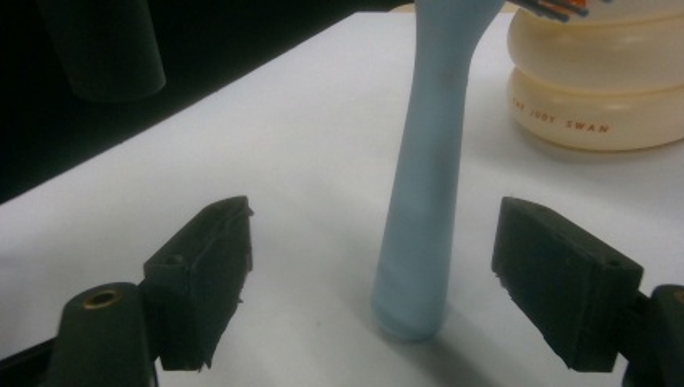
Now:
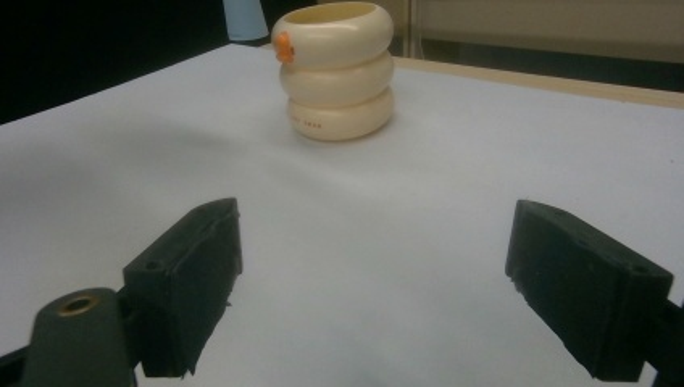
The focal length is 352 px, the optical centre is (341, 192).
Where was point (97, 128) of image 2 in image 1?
[227, 138]
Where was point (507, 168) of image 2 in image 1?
out of view
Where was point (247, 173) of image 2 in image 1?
[472, 217]
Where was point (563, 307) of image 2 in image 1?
on the gripper
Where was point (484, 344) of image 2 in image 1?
out of view
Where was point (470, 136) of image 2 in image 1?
out of view
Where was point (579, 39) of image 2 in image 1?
out of view
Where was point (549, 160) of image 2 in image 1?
out of view
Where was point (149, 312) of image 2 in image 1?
on the gripper
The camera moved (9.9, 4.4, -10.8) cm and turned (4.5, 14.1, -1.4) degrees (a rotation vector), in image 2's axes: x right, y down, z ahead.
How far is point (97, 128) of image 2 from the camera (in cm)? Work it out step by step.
Same point in image 1: (227, 138)
Lens distortion: small
Corrected for the turn = (227, 138) rotated by (-4.5, -14.1, 1.4) degrees = (124, 157)
Disparity in y = 157 − 128 = 29 px
Pixels from centre = 157 − 192 = -35 px
Depth = (focal length × move down − pixels from centre × move ahead) ÷ disparity = (352 × 4.4 − (-35) × (-10.8)) ÷ 29 = (1548.8 − 378) ÷ 29 = 1170.8 ÷ 29 = 40.4 cm
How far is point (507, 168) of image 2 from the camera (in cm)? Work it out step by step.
Same point in image 1: out of view, so can't triangulate
Estimated depth ≈ 26.9 cm
